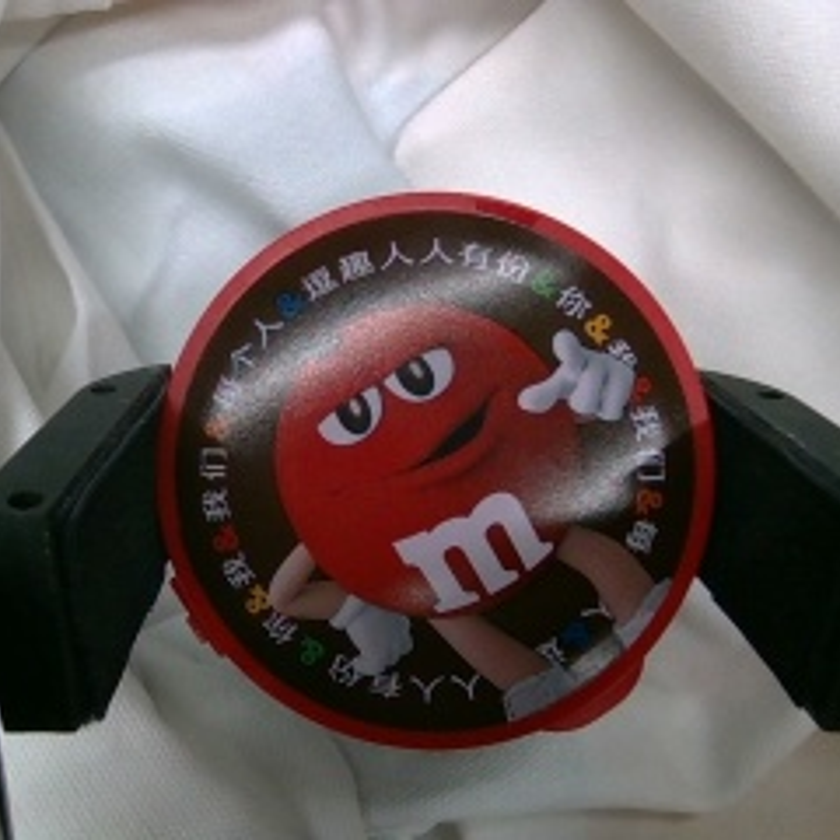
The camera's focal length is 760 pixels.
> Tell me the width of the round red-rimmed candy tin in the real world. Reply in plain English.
I'd estimate 5.7cm.
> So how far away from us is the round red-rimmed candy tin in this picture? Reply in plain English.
Approximately 7.5cm.
